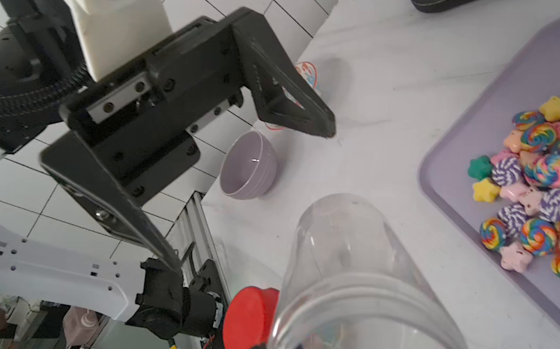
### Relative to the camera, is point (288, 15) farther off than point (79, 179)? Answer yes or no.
Yes

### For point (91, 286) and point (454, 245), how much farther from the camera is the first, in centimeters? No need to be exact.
8

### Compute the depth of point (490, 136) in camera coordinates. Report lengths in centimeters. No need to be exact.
37

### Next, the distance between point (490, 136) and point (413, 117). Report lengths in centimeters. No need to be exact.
10

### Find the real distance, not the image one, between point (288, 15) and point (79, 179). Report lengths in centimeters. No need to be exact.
65

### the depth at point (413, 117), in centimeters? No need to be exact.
46

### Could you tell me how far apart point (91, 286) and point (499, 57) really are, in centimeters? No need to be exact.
54

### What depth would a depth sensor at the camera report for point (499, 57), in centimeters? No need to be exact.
40

